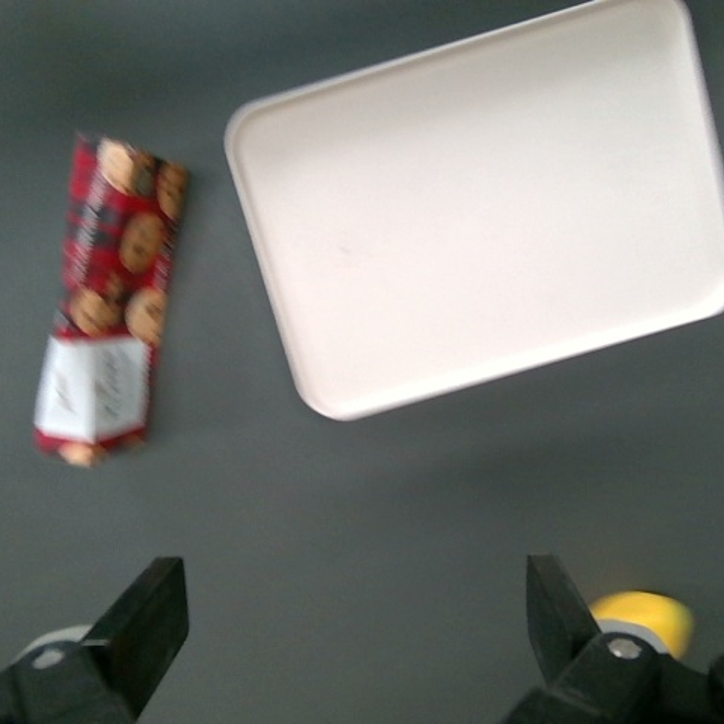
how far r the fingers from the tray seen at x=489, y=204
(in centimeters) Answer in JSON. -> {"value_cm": 37.8}
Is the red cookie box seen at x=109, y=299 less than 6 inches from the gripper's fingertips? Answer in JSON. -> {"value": false}
